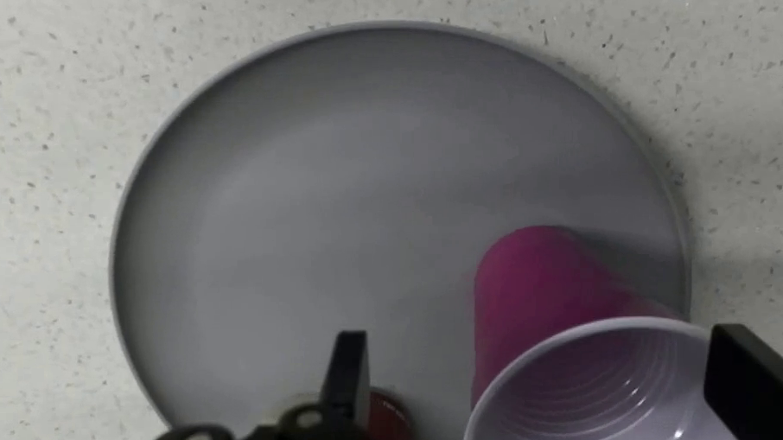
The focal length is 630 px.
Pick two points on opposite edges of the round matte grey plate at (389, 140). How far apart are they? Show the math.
True span ≈ 25.8 cm
Opposite edges: (151, 400), (594, 96)
Span in pixels = √((594 - 151)² + (400 - 96)²) = 537 px
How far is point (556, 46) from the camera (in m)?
0.25
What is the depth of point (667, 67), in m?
0.26
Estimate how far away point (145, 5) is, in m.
0.25
